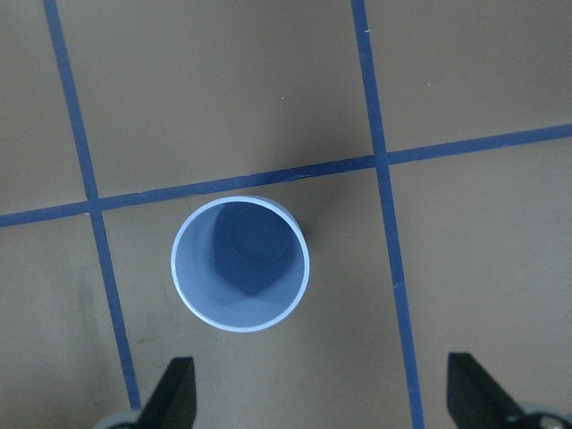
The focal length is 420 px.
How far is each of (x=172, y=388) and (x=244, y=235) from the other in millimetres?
216

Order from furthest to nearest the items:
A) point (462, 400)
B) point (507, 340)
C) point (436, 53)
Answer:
point (507, 340) → point (436, 53) → point (462, 400)

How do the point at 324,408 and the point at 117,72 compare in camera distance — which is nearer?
the point at 117,72

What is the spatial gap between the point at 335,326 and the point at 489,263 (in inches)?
5.30

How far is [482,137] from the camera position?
1.056 ft

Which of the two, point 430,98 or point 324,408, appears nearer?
point 430,98

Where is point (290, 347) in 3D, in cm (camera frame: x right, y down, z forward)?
(0.3, 11.1, 34.9)

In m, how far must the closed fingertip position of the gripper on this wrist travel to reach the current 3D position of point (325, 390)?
0.214

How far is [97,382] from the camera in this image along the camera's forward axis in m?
0.359

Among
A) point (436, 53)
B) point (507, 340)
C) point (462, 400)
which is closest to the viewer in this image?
point (462, 400)

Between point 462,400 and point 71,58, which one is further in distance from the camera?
point 71,58

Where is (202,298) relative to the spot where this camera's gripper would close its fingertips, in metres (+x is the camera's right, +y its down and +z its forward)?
(-0.063, -0.008, 0.090)

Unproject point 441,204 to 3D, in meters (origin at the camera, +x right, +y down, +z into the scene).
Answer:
(0.123, -0.009, 0.330)

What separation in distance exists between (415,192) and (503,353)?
15.5 centimetres

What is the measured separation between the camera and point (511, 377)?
34.5cm

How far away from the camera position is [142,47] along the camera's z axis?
321mm

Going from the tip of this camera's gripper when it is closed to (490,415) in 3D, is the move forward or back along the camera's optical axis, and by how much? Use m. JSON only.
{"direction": "back", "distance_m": 0.046}

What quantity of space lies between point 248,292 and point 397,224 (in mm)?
132

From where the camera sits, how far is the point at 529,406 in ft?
1.140

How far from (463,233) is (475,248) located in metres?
0.016

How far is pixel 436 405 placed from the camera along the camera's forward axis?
35.1 cm

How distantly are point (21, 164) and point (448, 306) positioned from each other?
0.367 m

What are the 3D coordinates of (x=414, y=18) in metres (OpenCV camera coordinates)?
(0.096, -0.149, 0.312)

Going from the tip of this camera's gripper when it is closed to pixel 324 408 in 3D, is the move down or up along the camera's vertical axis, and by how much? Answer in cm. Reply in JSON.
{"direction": "down", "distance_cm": 10.8}

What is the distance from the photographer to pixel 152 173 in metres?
0.334

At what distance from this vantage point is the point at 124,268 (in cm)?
34.5

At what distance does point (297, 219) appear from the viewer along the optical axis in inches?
13.19
